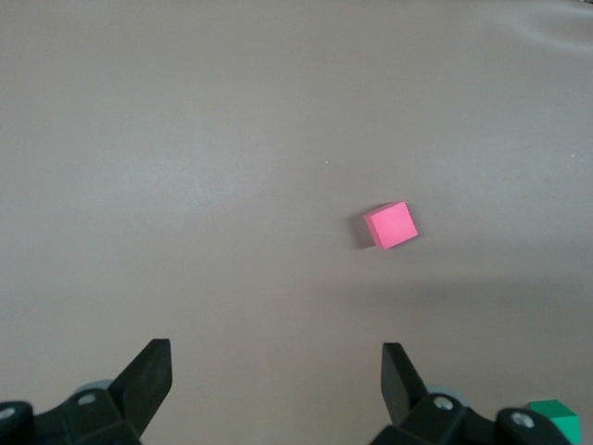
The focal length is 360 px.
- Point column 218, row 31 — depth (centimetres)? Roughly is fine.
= 62
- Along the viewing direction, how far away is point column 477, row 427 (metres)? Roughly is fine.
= 0.10
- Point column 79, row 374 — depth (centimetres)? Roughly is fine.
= 65
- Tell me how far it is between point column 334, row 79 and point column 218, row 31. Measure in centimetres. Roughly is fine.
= 22
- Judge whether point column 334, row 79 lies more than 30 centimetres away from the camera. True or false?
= True
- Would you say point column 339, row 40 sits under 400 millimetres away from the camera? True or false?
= False
